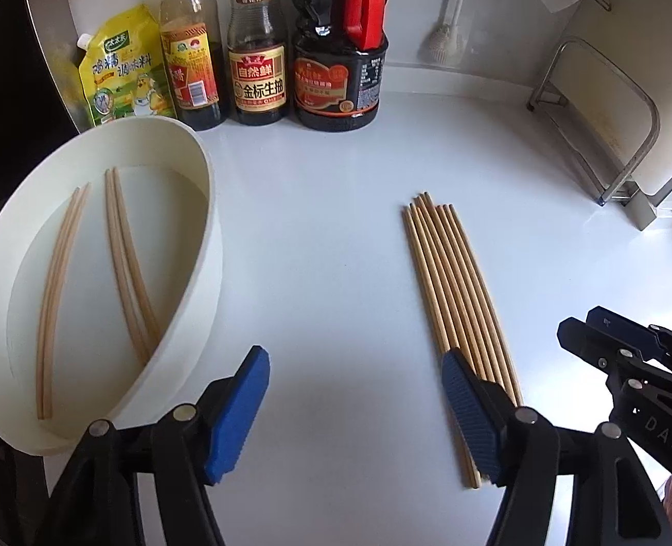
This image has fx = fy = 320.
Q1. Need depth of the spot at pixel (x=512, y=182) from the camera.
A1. about 30.6 cm

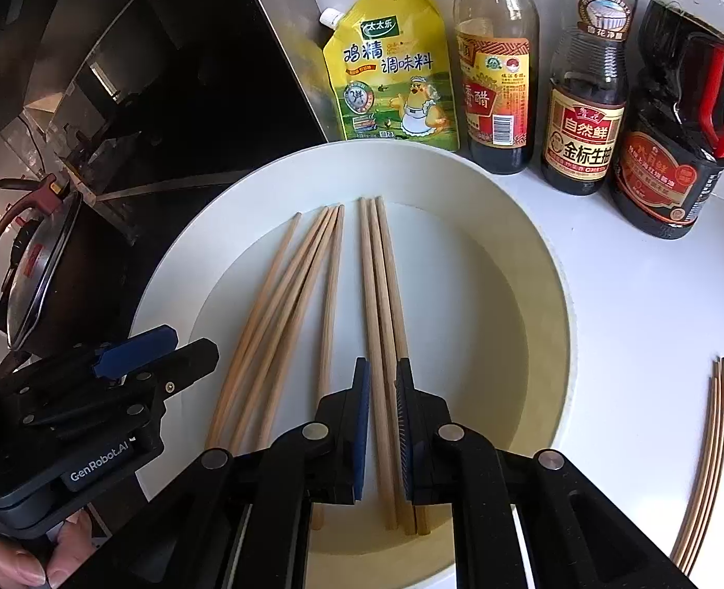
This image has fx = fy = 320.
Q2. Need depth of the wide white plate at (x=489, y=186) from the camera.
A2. about 16.4 cm

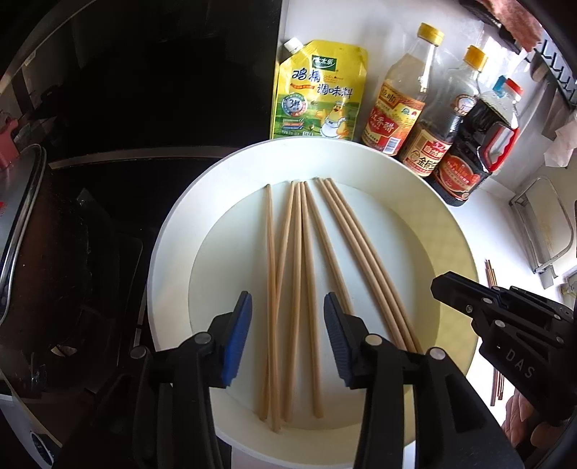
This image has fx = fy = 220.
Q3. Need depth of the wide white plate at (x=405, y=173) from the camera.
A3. about 21.0 cm

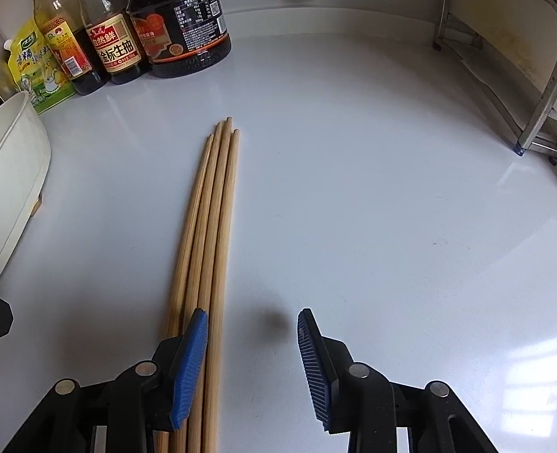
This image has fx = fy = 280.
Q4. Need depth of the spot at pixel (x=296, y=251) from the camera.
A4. about 14.8 cm

